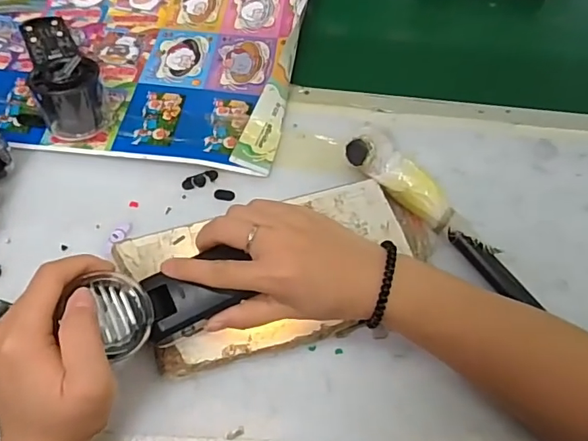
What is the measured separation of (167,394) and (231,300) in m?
0.088

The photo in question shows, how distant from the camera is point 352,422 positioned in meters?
0.352

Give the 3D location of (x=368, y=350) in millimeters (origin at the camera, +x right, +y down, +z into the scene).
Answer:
(55, 97, 376)

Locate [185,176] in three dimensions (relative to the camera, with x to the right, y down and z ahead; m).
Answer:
(-0.097, -0.039, 0.437)

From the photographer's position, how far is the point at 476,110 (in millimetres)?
508

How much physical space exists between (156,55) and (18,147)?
169 mm

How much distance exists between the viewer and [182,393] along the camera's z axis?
0.358 meters

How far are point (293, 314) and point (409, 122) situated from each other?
25.1cm

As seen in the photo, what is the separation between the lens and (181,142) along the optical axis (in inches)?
17.62

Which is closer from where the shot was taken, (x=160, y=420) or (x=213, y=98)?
(x=160, y=420)

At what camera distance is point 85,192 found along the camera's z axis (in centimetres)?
42.5

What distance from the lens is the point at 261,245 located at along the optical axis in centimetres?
31.3

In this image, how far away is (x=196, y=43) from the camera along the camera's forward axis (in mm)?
528

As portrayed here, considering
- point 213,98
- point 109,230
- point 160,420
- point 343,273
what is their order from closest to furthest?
point 343,273, point 160,420, point 109,230, point 213,98

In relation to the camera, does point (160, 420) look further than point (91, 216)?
No

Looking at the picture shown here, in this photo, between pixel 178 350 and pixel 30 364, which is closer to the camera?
pixel 30 364

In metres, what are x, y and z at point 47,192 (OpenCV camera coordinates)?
(-0.213, -0.025, 0.422)

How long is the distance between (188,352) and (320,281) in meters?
0.112

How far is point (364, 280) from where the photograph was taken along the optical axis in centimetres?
31.9

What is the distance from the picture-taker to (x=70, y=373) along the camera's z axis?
0.257m

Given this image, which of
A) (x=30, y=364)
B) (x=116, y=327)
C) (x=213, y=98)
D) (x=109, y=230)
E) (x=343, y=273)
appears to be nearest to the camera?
(x=30, y=364)

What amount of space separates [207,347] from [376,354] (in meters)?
0.124

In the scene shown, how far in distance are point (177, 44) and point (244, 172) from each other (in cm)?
18.9
